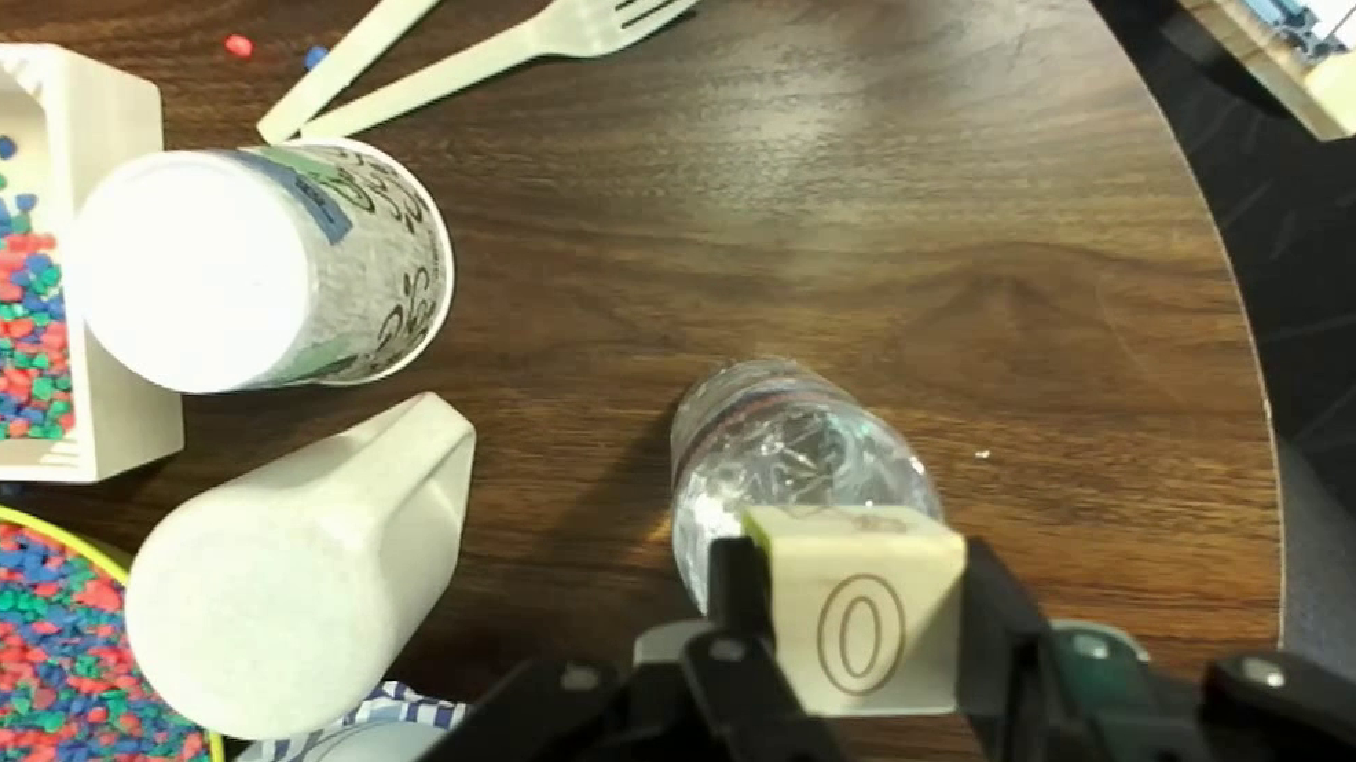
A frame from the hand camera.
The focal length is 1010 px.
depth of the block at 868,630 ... 160 millimetres.
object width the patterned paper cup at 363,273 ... 65 millimetres.
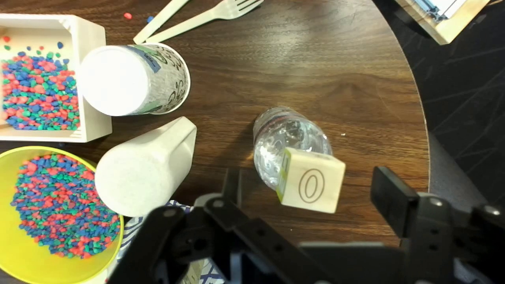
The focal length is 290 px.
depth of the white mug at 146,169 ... 285 millimetres.
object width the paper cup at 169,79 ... 65 millimetres.
